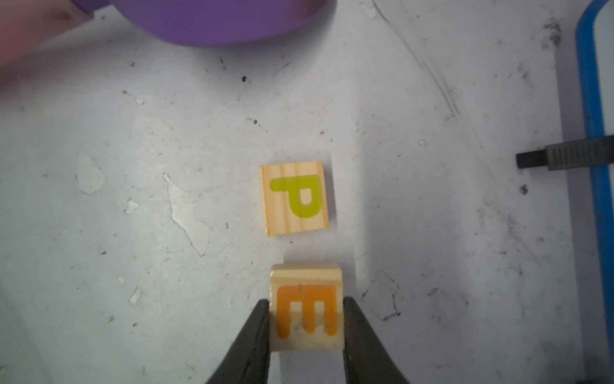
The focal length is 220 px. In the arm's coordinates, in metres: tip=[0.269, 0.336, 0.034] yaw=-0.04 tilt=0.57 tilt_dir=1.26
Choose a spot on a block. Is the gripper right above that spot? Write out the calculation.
Block: pixel (305, 307)
Where the gripper would land: (304, 311)
Gap right in the image: about -0.001 m
Gap up in the image: about 0.005 m
Image right, in the arm's axes = (cos(yaw), sin(yaw)) = (cos(-0.04), sin(-0.04)) = (0.999, -0.040)
Image up, in the arm's axes = (-sin(yaw), cos(yaw)) = (0.040, 0.999)
Move = gap right * image right + gap up * image up = -0.001 * (0.999, -0.040) + 0.005 * (0.040, 0.999) = (-0.001, 0.005) m
Goal = tip + move = (0.269, 0.336) + (-0.001, 0.005) = (0.268, 0.341) m
Distance to move = sqrt((-0.001)^2 + 0.005^2) = 0.005 m
Lined up (within 0.02 m)? 0.005 < 0.02, so yes
